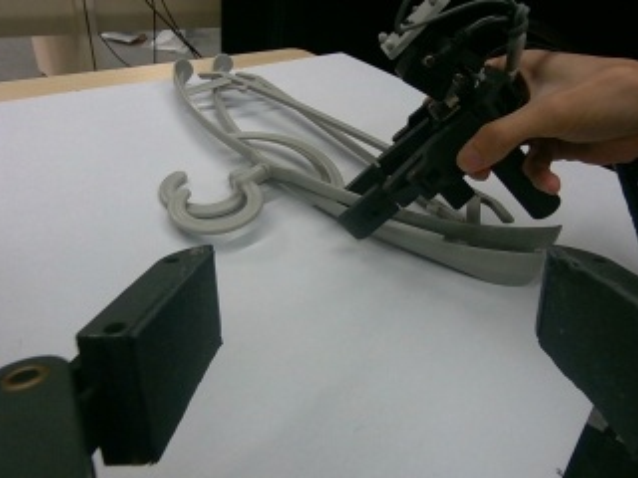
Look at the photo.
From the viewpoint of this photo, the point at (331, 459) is 0.195 metres away.
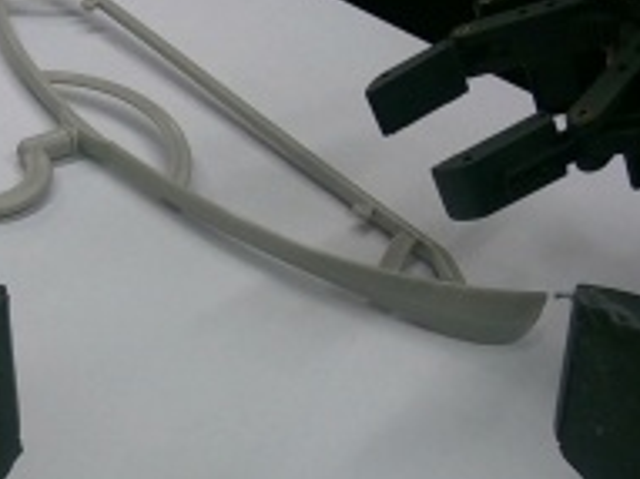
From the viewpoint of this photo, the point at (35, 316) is 0.257 metres away.
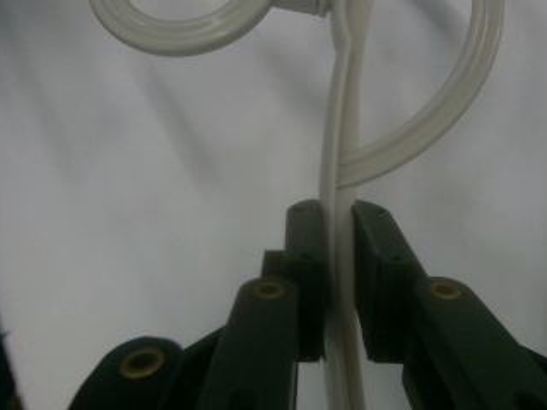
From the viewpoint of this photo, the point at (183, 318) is 0.160 metres away.
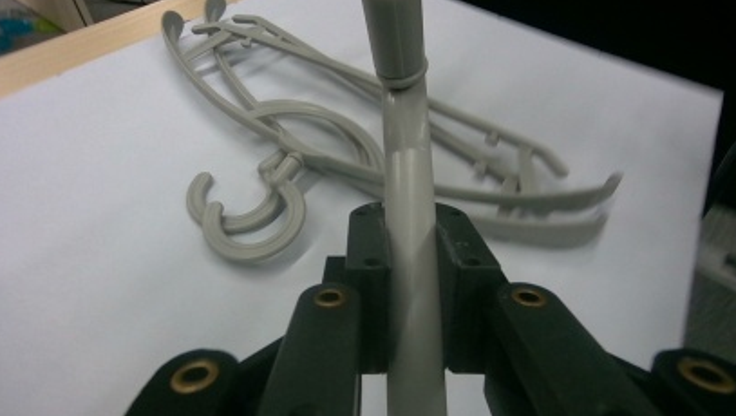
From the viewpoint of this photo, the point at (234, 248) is 0.237 metres away.
